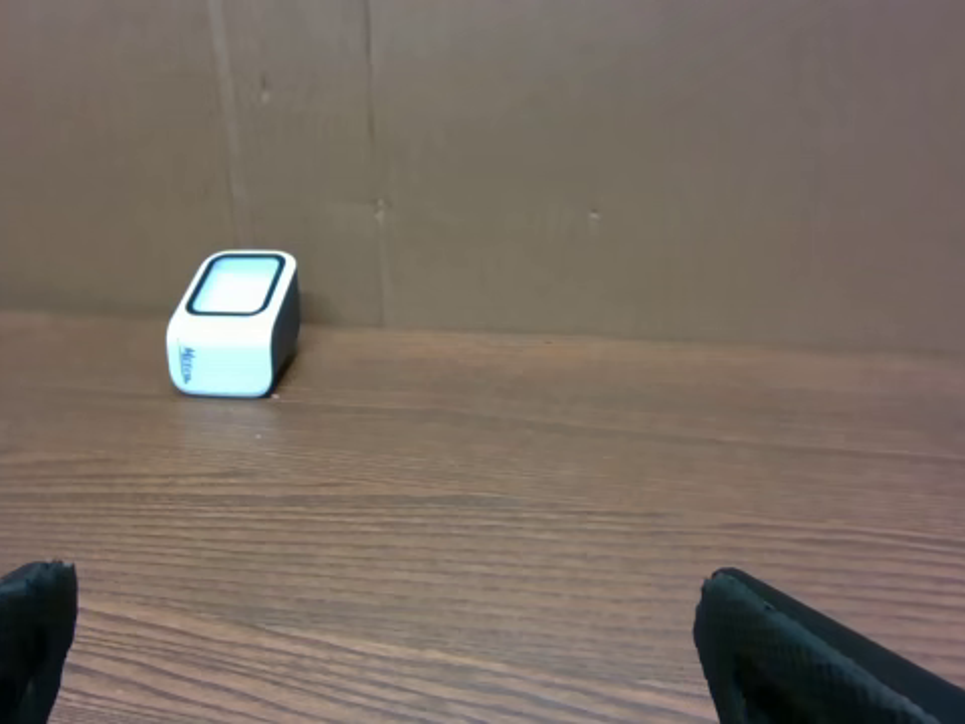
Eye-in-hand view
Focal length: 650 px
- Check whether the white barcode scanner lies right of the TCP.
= Nope.
